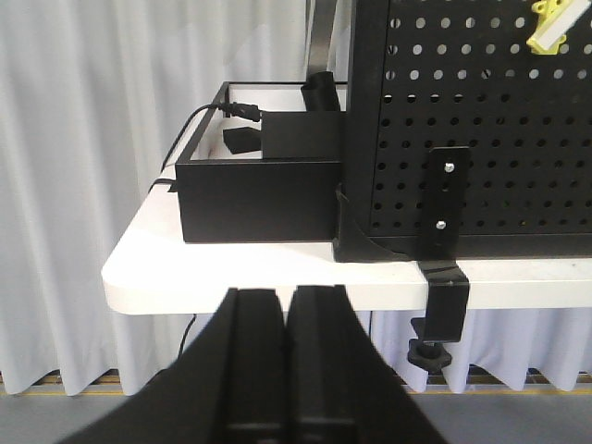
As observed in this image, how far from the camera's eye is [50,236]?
1147 millimetres

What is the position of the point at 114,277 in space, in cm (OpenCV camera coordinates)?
(-12.8, 5.7, 34.5)

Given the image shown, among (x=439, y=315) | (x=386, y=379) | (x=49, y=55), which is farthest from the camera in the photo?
(x=49, y=55)

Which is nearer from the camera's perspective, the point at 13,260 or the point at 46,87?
the point at 46,87

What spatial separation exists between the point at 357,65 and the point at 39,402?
1.406m

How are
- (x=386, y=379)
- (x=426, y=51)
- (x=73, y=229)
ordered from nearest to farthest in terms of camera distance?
(x=386, y=379) < (x=426, y=51) < (x=73, y=229)

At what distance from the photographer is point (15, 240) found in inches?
46.69

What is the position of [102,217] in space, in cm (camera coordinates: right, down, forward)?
(-44.2, 3.9, 110.8)

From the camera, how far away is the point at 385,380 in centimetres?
7.7

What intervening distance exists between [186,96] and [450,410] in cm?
110.3

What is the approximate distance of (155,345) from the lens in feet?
4.373

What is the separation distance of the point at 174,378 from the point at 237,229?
0.308 meters

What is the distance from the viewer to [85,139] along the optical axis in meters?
1.031

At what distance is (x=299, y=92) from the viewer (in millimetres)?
732

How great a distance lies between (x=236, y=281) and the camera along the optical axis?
0.347m

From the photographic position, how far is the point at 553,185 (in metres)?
0.338

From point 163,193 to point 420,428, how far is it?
450 millimetres

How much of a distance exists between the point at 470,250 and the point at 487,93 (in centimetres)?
12.1

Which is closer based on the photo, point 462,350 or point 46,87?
point 46,87

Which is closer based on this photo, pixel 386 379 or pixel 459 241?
pixel 386 379

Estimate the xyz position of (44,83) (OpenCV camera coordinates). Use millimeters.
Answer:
(-532, -262, 1018)

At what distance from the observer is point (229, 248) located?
1.260 ft

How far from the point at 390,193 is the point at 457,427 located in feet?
3.790
